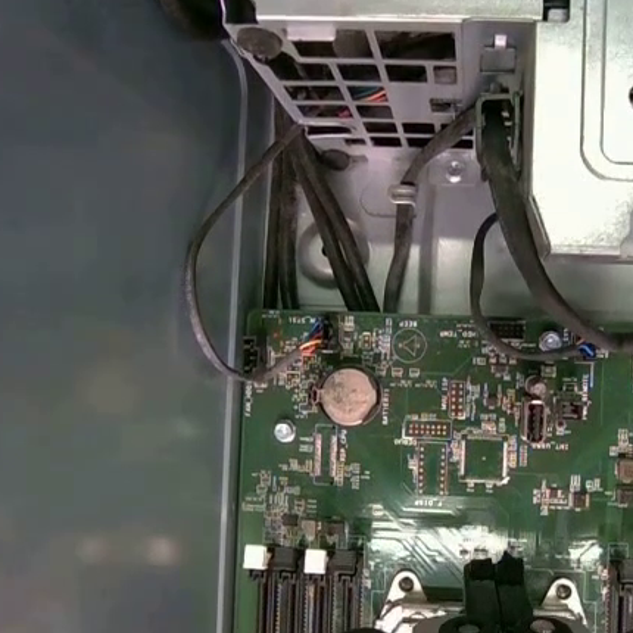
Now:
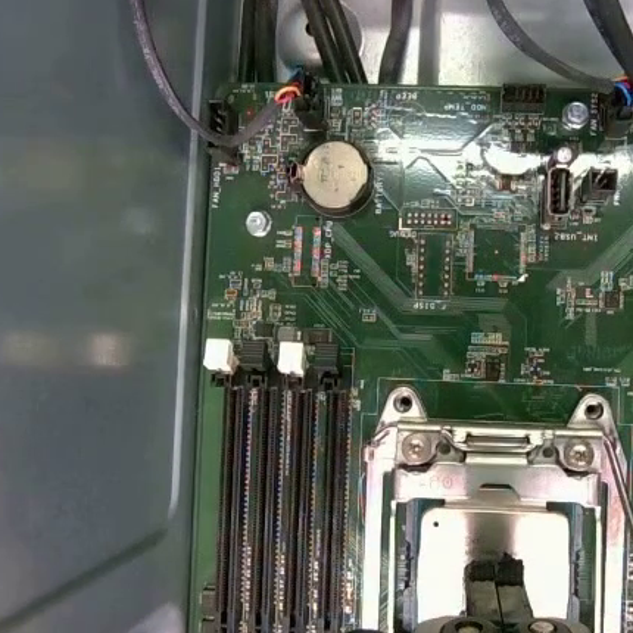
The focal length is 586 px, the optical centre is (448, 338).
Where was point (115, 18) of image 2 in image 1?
[175, 316]
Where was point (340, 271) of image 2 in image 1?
[353, 472]
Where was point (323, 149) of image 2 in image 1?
[338, 375]
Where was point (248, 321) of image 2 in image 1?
[276, 513]
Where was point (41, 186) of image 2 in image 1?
[128, 486]
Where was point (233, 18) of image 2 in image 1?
[260, 243]
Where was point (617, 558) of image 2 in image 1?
out of view
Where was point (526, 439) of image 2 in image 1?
hidden
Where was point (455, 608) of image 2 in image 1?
out of view
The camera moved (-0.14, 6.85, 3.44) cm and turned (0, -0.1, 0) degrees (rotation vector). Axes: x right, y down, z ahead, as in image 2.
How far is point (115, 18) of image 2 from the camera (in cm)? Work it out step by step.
In image 1: (175, 316)
Lens distortion: small
Corrected for the turn = (175, 316) rotated by (0, 0.1, 0) degrees = (176, 316)
Disparity in y = 316 - 18 = 298 px
Pixels from centre = 316 - 338 = -22 px
Depth = (focal length * move down - pixels from centre * move ahead) / disparity = (586 * 6.85 - (-22) * 3.44) / 298 = (4014.1 - (-75.68)) / 298 = 4089.78 / 298 = 13.7 cm
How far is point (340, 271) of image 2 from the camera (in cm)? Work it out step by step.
In image 1: (353, 472)
Lens distortion: small
Corrected for the turn = (353, 472) rotated by (0, 0.1, 0) degrees = (354, 472)
Disparity in y = 472 - 271 = 201 px
Pixels from centre = 472 - 338 = 134 px
Depth = (focal length * move down - pixels from centre * move ahead) / disparity = (586 * 6.85 - 134 * 3.44) / 201 = (4014.1 - 460.96) / 201 = 3553.14 / 201 = 17.7 cm
